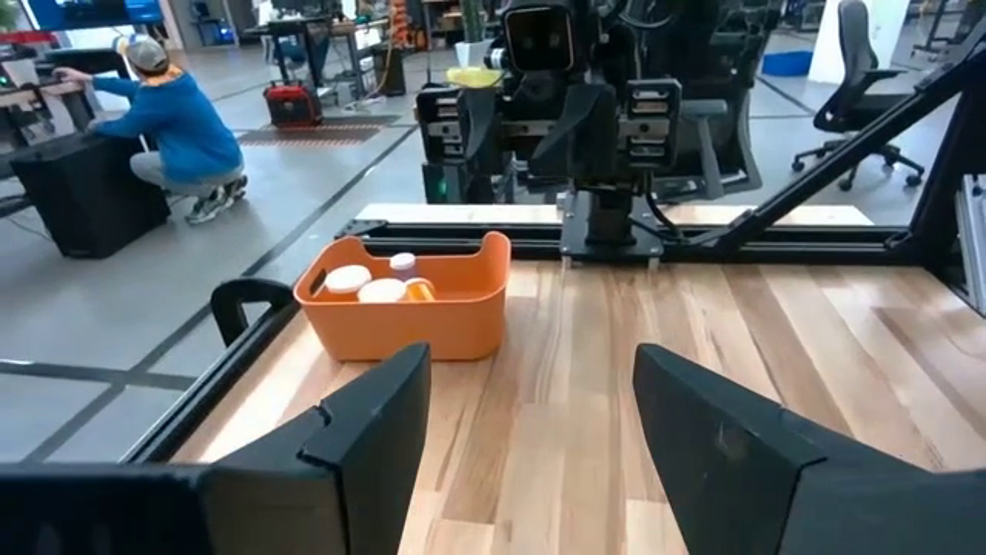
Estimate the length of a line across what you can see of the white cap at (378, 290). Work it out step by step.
Real span ~ 4.6 cm
Edge pixels: (357, 293), (405, 288)
Span in the image = sqrt((405 - 357)**2 + (293 - 288)**2) = 48 px
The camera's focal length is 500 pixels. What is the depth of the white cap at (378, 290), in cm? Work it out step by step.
Distance = focal length * real span / span in the image = 500 * 4.6 / 48 = 47.9 cm
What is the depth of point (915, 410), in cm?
39.3
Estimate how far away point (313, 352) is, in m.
0.51
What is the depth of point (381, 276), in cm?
55.7
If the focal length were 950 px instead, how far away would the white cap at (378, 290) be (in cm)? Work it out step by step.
Distance = focal length * real span / span in the image = 950 * 4.6 / 48 = 91.0 cm
